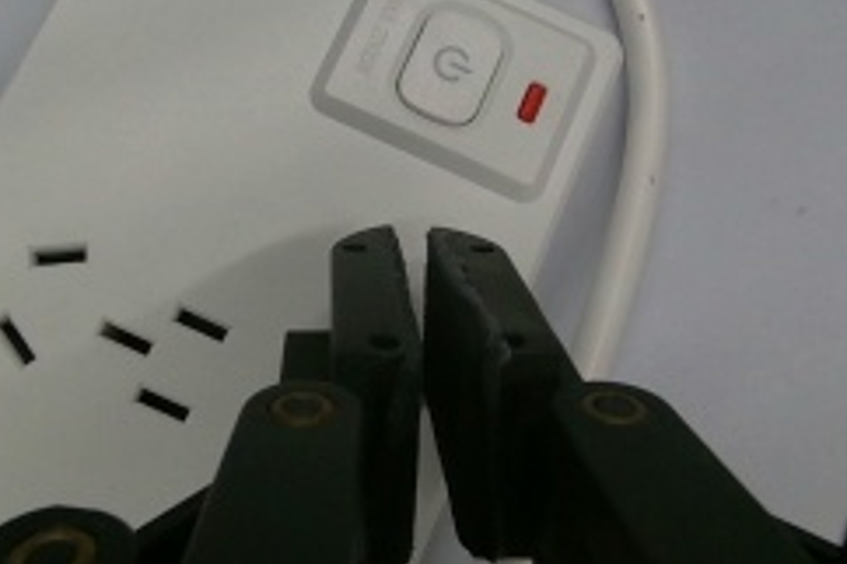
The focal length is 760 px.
Find the true width of the power button located at (456, 54).
I'd estimate 0.013m.
What size is the power button located at (456, 54) along its longest edge?
About 0.018m.
Tell me how far into the scene the white power strip located at (292, 85) sits, measured from the camera.
0.116m from the camera.
So how far away from us is the red indicator located at (533, 103) in this picture?
Roughly 0.116m from the viewpoint.
